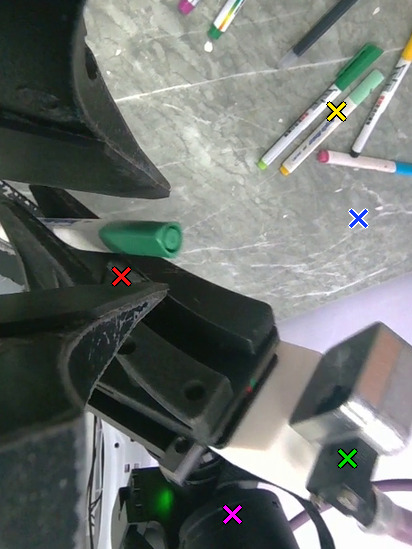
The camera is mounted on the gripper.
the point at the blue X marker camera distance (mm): 485
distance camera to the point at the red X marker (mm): 171
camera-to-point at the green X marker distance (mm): 126
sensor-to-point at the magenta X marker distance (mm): 189
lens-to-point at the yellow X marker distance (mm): 343
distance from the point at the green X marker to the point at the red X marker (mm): 111
